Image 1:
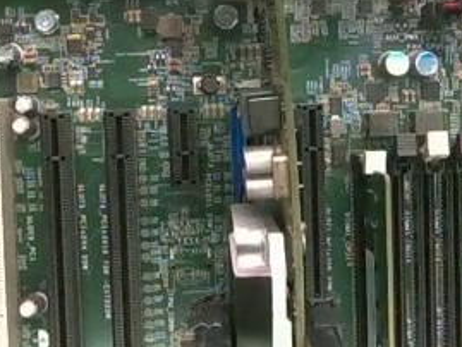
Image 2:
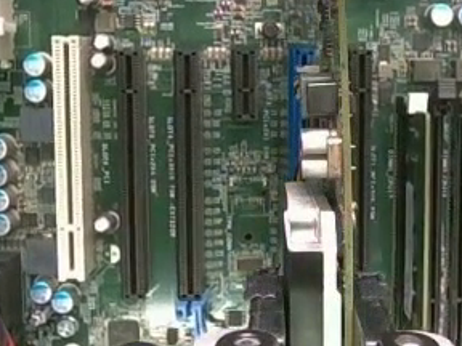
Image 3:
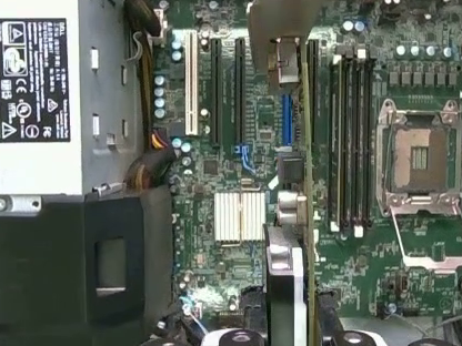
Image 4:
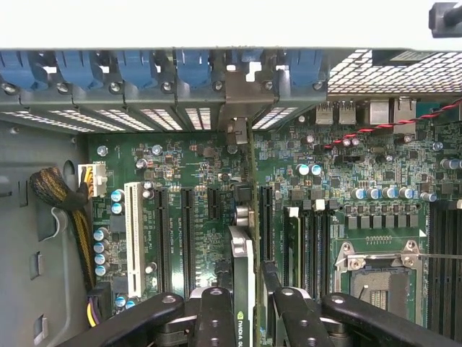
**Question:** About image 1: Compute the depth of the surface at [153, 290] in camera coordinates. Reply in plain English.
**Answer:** It's roughly 23 cm from the lens.

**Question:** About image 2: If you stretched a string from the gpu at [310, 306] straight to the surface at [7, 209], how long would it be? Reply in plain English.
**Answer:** It's about 14 cm.

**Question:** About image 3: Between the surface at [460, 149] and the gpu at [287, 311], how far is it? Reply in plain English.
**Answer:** 31 cm or so.

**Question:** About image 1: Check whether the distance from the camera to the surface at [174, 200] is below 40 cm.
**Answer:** Yep.

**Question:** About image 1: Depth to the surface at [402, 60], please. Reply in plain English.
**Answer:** Close to 22 cm.

